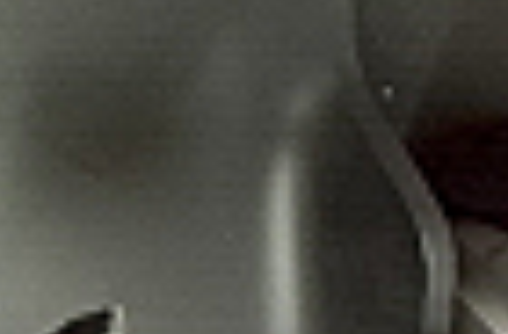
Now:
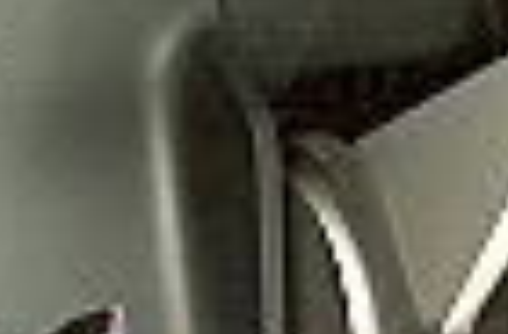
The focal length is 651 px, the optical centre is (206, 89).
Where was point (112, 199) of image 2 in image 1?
[217, 306]
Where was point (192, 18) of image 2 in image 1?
[326, 70]
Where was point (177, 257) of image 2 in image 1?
out of view
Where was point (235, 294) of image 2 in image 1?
out of view
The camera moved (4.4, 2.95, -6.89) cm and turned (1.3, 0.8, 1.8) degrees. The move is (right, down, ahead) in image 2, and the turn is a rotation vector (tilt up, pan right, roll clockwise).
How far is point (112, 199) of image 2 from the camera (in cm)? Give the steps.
In image 1: (217, 306)
Lens distortion: small
With the camera's turn undone = (217, 306) rotated by (-1.3, -0.8, -1.8) degrees = (215, 322)
Shift in y = 322 - 199 = 123 px
Pixels from centre = 322 - 89 = 233 px
Depth = (focal length * move down - pixels from centre * move ahead) / shift = (651 * 2.95 - 233 * (-6.89)) / 123 = (1920.45 - (-1605.37)) / 123 = 3525.82 / 123 = 28.7 cm
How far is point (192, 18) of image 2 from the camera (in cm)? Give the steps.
In image 1: (326, 70)
Lens distortion: small
With the camera's turn undone = (326, 70) rotated by (-1.3, -0.8, -1.8) degrees = (316, 81)
Shift in x = 316 - 192 = 124 px
Pixels from centre = 316 - 206 = 110 px
Depth = (focal length * move right - pixels from centre * move ahead) / shift = (651 * 4.4 - 110 * (-6.89)) / 124 = (2864.4 - (-757.9)) / 124 = 3622.3 / 124 = 29.2 cm
